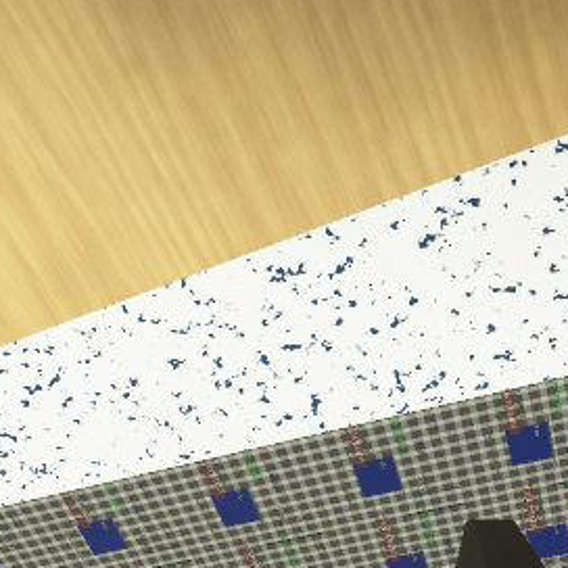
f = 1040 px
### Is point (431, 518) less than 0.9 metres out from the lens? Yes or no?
No

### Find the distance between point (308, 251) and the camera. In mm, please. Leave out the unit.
252

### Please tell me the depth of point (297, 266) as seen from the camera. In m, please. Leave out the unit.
0.254

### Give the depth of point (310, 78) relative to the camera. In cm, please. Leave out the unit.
22.6

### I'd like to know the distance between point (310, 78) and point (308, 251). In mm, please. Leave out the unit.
44

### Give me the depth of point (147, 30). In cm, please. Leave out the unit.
21.8

